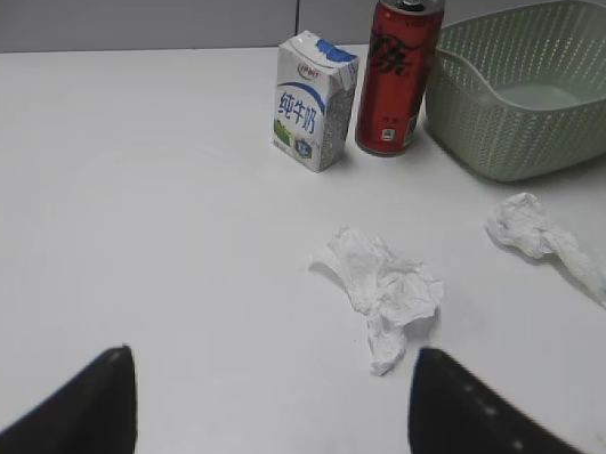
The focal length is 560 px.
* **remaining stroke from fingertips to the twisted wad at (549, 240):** 0.325 m.
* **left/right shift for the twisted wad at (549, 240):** Right 0.226 m.
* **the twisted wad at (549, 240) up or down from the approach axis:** Down.
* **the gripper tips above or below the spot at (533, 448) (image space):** Above.
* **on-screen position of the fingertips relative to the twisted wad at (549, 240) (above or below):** Below.
